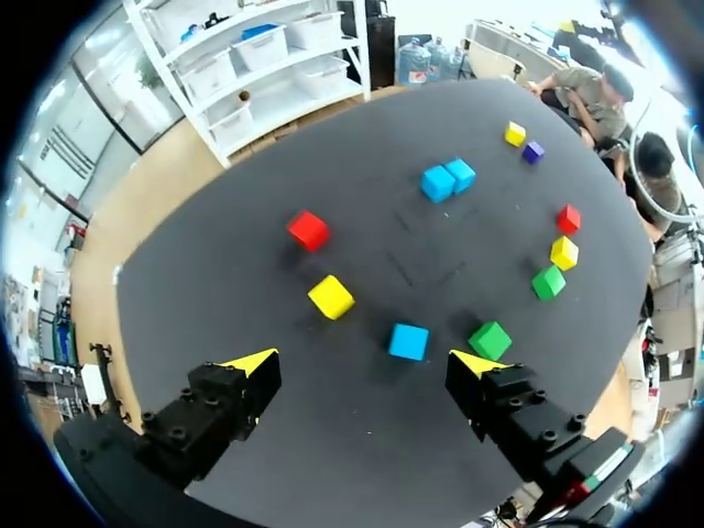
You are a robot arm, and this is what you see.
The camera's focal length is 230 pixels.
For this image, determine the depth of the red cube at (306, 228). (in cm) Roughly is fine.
I'd estimate 25 centimetres.
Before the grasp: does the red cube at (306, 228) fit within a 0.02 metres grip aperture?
no
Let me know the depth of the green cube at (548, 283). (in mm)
It's about 208 millimetres away.
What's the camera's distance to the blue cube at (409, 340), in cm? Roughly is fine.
It's 20 centimetres away.
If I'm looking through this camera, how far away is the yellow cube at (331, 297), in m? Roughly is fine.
About 0.22 metres from the camera.
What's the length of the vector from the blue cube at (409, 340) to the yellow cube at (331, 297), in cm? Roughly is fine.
Estimated: 8 centimetres.
